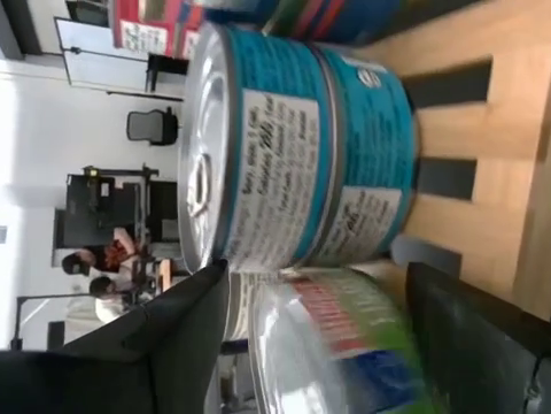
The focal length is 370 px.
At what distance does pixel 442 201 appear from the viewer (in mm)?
110

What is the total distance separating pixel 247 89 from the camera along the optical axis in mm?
101

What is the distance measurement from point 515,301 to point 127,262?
9.686 ft

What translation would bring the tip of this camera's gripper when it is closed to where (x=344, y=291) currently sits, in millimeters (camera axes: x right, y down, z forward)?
(7, 6, 3)

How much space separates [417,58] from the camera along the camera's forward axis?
4.79 inches

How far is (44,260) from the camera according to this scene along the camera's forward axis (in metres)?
3.65

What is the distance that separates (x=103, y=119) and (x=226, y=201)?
4363 mm

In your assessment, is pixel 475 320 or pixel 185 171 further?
pixel 185 171

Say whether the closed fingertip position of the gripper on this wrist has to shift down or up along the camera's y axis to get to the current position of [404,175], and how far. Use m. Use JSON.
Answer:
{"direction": "up", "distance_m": 0.030}

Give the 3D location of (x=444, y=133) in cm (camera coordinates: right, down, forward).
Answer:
(5.1, -2.2, 11.0)

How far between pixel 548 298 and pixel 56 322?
412.2 centimetres

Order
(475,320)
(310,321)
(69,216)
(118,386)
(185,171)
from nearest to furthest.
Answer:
(118,386) < (475,320) < (310,321) < (185,171) < (69,216)

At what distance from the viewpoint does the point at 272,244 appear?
4.56 inches

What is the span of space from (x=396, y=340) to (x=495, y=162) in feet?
0.17

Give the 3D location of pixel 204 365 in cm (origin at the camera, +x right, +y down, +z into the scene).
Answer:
(-1.5, 3.3, 7.7)

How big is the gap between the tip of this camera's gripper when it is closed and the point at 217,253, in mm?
33

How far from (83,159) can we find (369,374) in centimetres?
430.3

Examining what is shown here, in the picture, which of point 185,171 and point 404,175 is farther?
point 185,171

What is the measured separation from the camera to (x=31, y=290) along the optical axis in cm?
357.6

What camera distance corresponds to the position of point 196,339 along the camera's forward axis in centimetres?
7.1

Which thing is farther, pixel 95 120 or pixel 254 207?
pixel 95 120

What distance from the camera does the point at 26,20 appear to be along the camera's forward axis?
129.49 inches

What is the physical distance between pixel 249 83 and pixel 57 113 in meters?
4.33

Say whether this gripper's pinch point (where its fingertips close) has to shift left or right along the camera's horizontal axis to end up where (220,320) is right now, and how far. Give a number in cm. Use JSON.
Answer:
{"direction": "left", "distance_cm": 2.7}

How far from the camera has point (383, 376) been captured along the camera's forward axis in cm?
9.1

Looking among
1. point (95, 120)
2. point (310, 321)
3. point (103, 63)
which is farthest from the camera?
point (95, 120)

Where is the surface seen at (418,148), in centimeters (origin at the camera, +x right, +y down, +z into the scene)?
(4.6, -1.9, 11.9)
